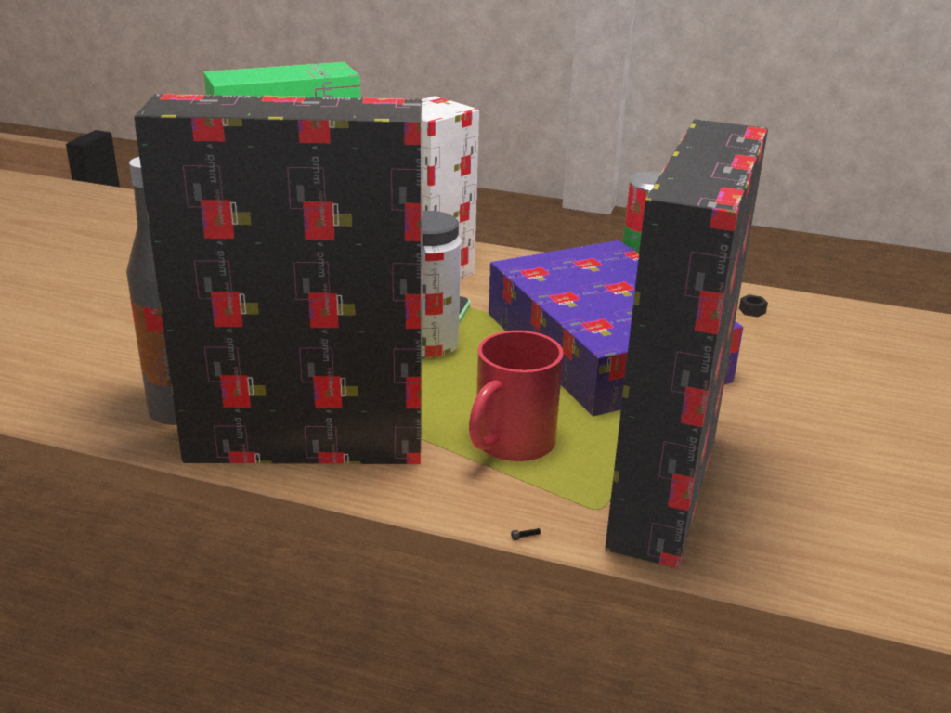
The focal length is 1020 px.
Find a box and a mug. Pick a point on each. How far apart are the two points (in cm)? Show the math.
Box: pixel (682, 335), depth ≈ 66.3 cm
Mug: pixel (516, 395), depth ≈ 83.3 cm
Difference across the image ≈ 11.0 cm
Depth difference = 83.3 - 66.3 = 17.0 cm
Total distance = √(difference across the image² + depth difference²) = √(11.0² + 17.0²) = 20.2 cm
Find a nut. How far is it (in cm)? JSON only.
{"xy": [753, 305], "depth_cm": 110.8}
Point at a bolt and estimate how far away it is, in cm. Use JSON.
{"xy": [525, 533], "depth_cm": 77.5}
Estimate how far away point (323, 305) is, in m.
0.781
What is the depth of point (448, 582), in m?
2.092
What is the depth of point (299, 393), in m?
0.818
